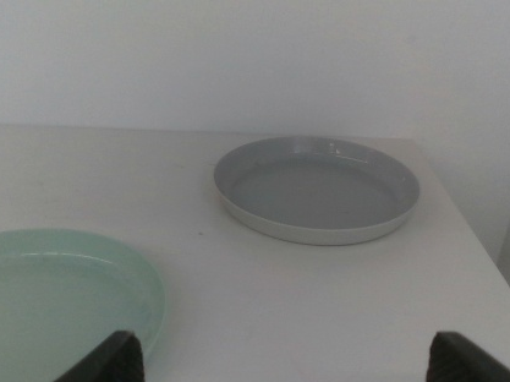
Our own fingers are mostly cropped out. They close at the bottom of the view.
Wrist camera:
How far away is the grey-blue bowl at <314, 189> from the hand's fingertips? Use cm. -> roughly 41.0 cm
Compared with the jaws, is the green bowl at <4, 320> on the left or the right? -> left
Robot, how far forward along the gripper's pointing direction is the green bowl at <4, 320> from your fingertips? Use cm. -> roughly 20.2 cm
